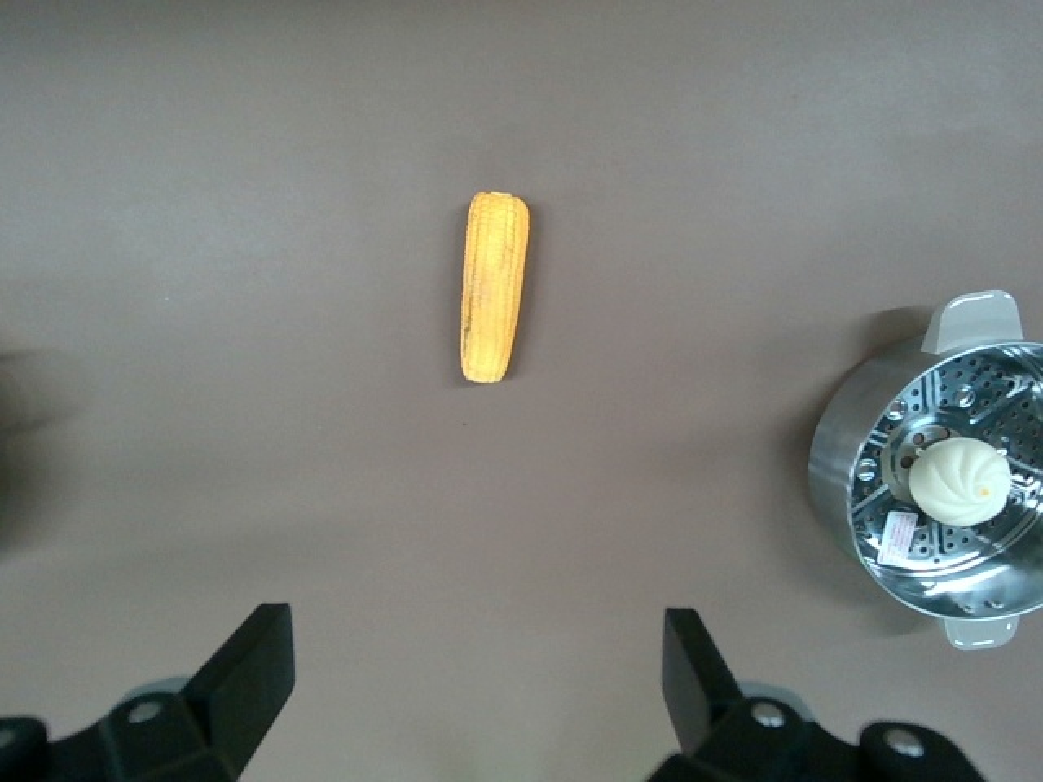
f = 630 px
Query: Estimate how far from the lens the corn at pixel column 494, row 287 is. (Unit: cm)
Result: 50.8
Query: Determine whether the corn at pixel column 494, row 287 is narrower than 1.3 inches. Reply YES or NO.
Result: NO
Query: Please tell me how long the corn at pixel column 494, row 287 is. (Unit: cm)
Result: 15.6
